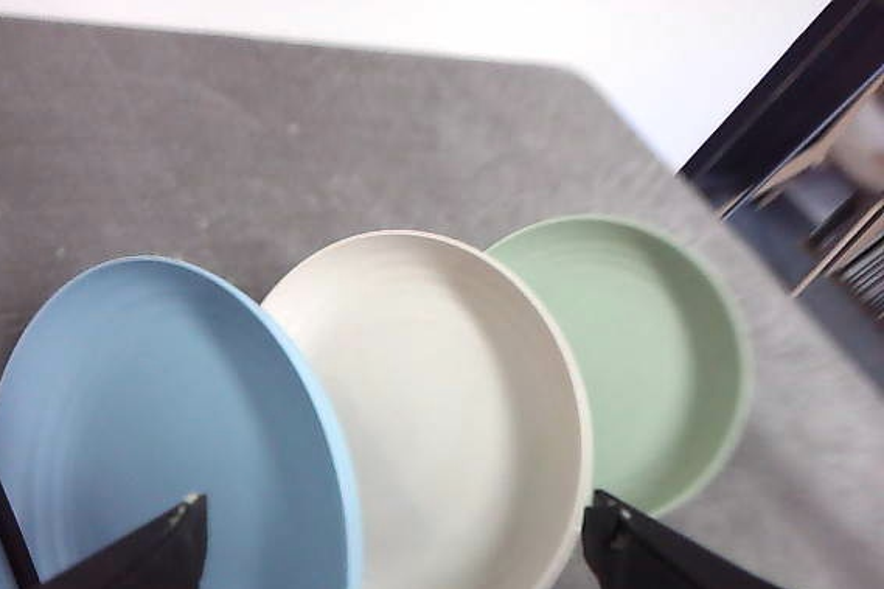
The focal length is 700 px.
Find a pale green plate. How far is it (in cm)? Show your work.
Location: (647, 319)
Endpoints: (583, 217), (704, 482)
Size in the image = √((704 - 583)² + (482 - 217)²) = 291 px
Real size ≈ 17.7 cm
Distance = focal length × real size / size in the image = 700 × 17.7 / 291 = 42.6 cm
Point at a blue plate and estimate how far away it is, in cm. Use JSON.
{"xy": [154, 389], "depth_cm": 29.2}
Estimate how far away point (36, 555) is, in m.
0.30
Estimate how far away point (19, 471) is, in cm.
31.1
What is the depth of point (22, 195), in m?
0.47
